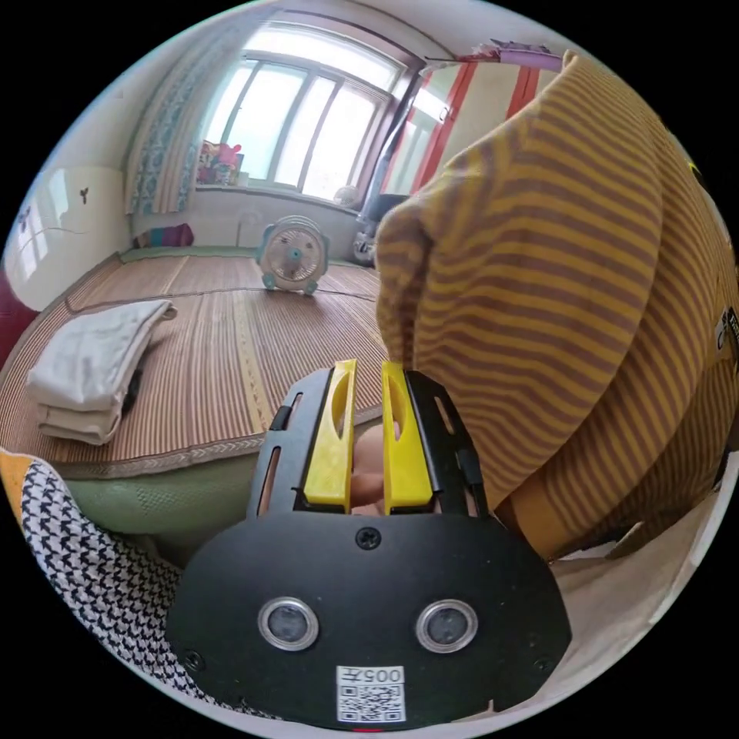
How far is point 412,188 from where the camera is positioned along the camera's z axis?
1366 mm

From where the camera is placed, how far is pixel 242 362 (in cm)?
54.1

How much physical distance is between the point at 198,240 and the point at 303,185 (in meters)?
1.280

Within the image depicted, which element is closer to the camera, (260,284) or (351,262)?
(260,284)

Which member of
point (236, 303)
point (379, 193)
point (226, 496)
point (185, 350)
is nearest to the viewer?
point (226, 496)

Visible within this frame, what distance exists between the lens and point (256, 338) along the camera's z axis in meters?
0.646

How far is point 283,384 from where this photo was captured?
0.545 m

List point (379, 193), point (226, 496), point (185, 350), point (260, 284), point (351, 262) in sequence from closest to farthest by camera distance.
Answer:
point (226, 496), point (185, 350), point (260, 284), point (379, 193), point (351, 262)

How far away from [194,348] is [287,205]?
1943 mm

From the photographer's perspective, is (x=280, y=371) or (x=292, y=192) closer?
(x=280, y=371)

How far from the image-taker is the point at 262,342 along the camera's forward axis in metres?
0.642

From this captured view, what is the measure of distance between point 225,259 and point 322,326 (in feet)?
3.789

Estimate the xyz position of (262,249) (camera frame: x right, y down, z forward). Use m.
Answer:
(-0.528, -0.585, 0.854)

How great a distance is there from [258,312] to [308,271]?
15.66 inches

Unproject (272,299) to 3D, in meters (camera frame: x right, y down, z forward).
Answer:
(-0.465, -0.339, 0.909)

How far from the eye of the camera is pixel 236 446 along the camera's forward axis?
0.369 m

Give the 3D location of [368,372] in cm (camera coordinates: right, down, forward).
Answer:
(-1.6, -0.1, 70.5)

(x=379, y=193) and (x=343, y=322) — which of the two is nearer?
(x=343, y=322)

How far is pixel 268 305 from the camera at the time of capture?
850 mm

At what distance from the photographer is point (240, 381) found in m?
0.490

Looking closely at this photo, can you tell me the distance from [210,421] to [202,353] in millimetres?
246

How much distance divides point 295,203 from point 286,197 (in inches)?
4.57

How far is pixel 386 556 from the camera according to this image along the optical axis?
0.042m
